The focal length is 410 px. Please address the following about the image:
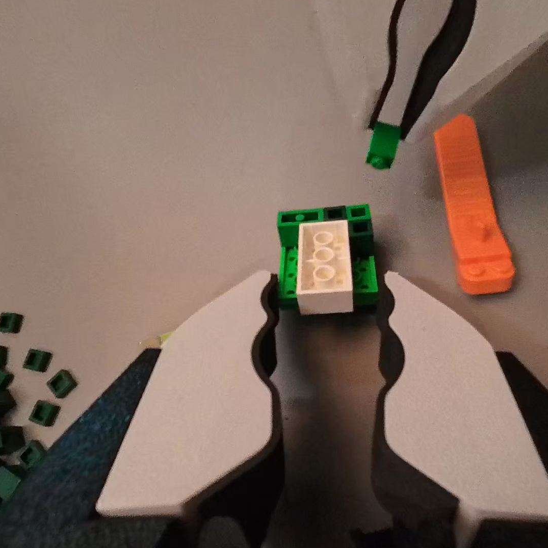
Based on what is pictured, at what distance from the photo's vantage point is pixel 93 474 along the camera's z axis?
0.225 ft

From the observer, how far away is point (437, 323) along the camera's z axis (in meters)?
0.098

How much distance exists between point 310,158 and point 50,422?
0.142 meters

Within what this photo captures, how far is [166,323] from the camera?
0.163m

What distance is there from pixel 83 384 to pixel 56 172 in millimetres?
102

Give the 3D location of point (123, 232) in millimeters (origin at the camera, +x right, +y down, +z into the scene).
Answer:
(-61, -16, 185)

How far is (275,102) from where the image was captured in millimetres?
189

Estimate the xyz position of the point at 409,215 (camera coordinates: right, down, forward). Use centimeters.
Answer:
(5.2, -2.1, 15.1)

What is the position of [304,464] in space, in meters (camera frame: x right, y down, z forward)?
(0.011, 0.063, 0.129)

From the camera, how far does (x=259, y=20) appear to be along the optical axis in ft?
0.688

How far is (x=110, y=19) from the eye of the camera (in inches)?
9.40

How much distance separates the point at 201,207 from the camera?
179 mm

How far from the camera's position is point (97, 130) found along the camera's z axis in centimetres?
21.1

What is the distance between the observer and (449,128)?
6.06 inches
